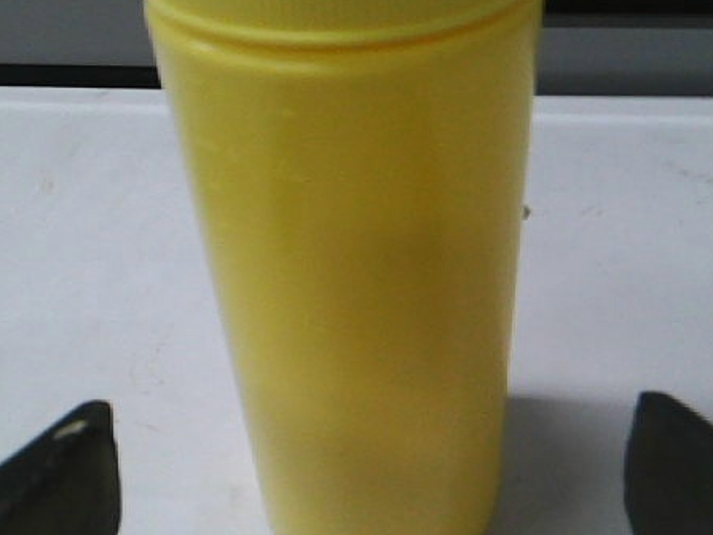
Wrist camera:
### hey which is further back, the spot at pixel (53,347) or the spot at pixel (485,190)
the spot at pixel (53,347)

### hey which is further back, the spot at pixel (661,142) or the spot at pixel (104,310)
the spot at pixel (661,142)

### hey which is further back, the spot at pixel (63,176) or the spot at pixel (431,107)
the spot at pixel (63,176)

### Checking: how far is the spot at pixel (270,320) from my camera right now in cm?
approximately 13.4 centimetres

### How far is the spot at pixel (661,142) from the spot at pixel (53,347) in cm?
approximately 24.4 centimetres

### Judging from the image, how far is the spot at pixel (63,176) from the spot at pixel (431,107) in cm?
approximately 27.7 centimetres

